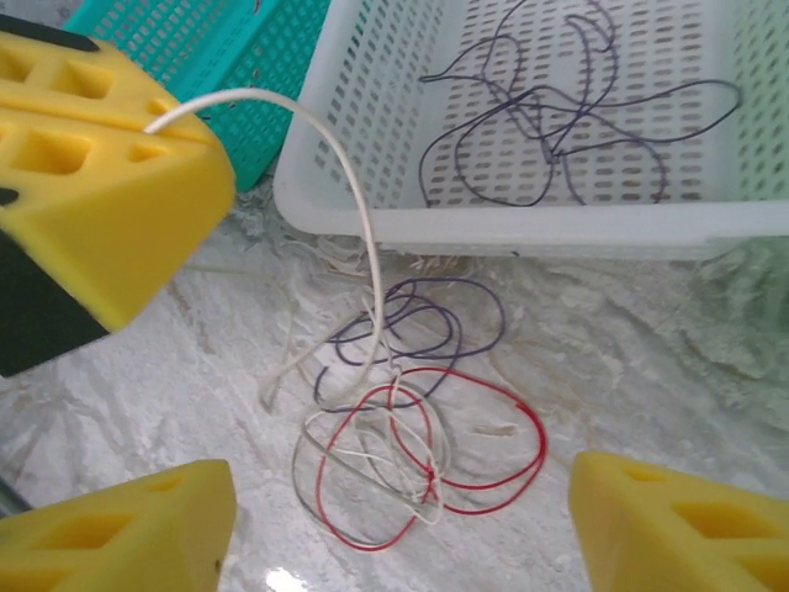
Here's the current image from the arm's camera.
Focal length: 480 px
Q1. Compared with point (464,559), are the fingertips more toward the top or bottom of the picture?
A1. top

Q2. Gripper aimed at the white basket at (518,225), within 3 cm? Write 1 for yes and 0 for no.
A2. 0

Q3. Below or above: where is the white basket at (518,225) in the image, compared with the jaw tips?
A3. above

